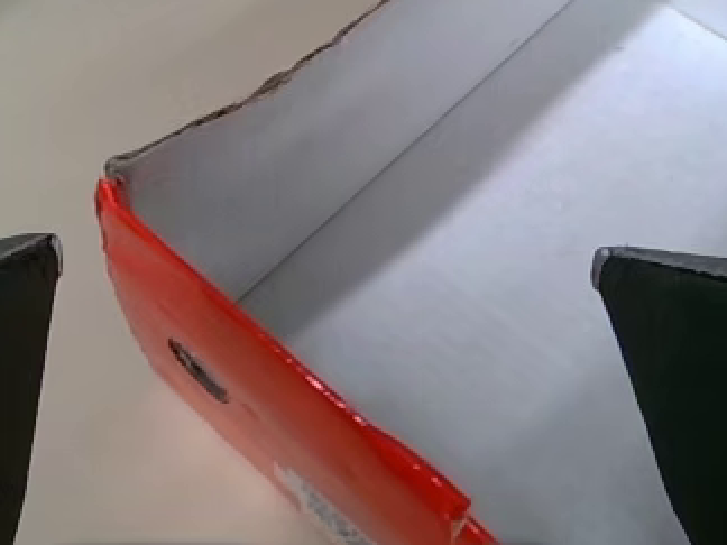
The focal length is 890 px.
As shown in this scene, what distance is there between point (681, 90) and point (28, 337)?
0.219 metres

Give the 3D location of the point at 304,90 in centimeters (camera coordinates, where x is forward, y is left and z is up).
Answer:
(16.9, 1.2, 3.5)

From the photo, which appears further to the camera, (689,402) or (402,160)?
(402,160)

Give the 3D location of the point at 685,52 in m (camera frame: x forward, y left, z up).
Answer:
(0.264, -0.093, 0.064)

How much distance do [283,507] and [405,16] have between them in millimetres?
108

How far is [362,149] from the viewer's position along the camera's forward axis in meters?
0.214

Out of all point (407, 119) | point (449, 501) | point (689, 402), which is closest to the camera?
point (689, 402)

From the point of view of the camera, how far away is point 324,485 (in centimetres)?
15.7

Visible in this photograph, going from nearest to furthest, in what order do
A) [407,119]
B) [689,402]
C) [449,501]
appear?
[689,402], [449,501], [407,119]

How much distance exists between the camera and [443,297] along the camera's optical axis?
220 mm

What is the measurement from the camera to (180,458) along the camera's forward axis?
194 mm

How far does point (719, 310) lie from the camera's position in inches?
3.29

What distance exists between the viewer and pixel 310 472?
15.9 centimetres

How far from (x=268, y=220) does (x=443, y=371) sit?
5.4 cm

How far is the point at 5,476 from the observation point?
0.258 ft

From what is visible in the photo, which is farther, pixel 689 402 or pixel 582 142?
pixel 582 142

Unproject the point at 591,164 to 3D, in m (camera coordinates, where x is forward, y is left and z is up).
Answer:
(0.246, -0.061, 0.029)

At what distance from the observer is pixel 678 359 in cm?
9.1

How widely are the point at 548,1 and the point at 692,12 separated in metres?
0.045

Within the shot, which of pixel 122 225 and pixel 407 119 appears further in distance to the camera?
pixel 407 119

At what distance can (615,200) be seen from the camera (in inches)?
9.48

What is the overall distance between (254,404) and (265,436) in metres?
0.013

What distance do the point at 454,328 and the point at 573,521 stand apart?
0.164 ft
